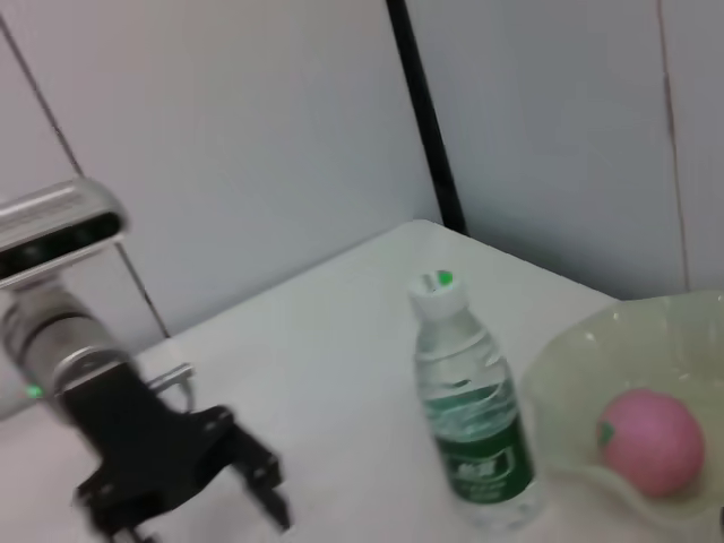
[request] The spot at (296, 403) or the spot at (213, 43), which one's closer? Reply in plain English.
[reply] It's the spot at (296, 403).
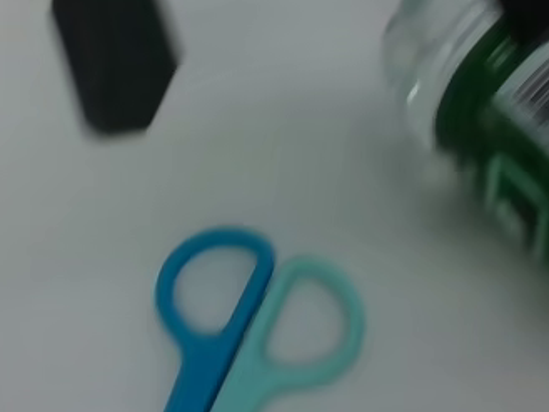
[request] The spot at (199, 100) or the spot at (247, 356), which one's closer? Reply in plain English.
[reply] It's the spot at (247, 356).
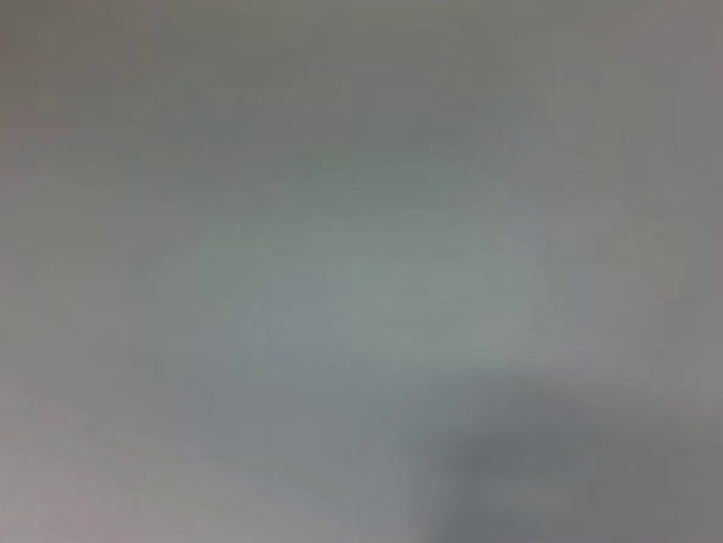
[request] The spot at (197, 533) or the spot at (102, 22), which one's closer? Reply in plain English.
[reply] It's the spot at (197, 533).
